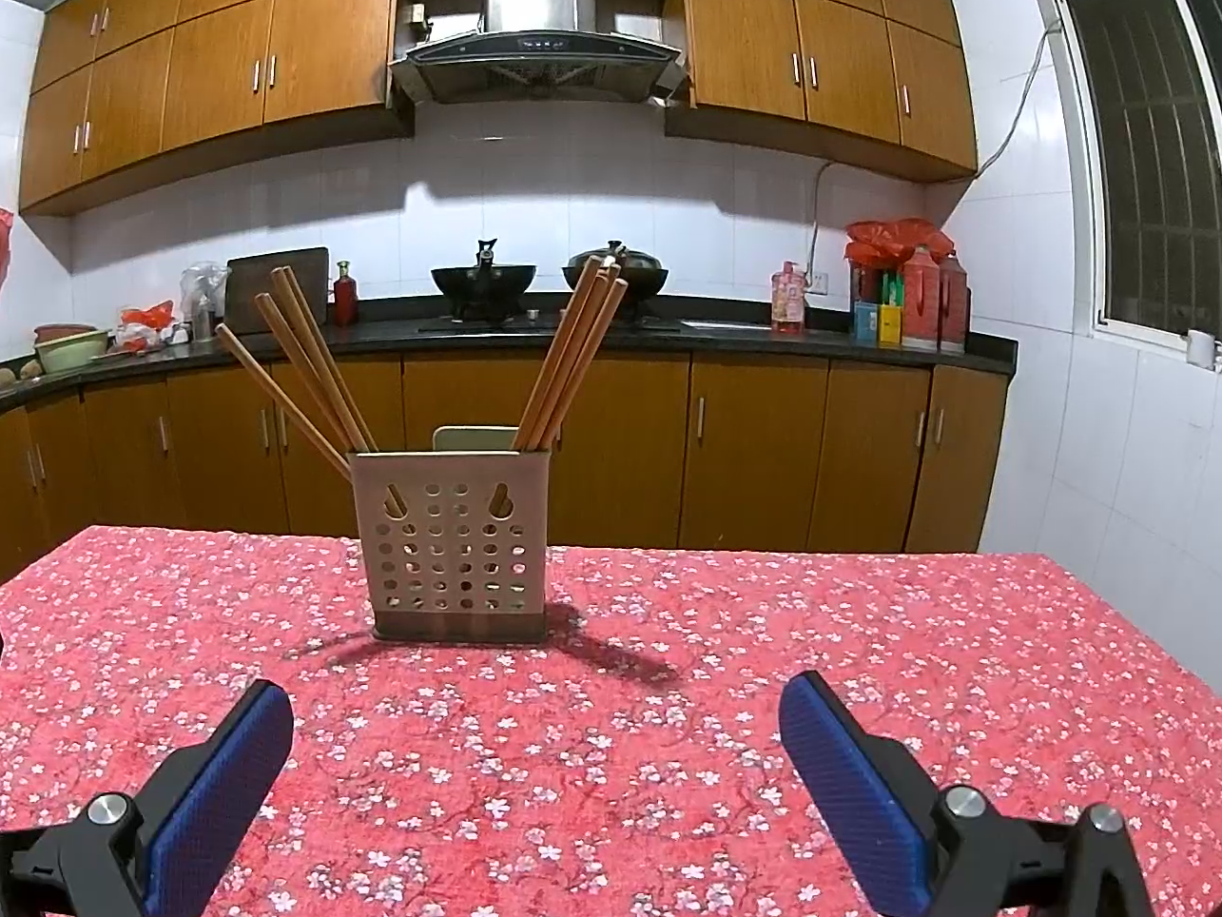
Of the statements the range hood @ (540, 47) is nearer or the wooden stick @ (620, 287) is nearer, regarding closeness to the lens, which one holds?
the wooden stick is nearer

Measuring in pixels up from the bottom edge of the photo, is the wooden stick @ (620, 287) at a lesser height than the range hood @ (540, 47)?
yes

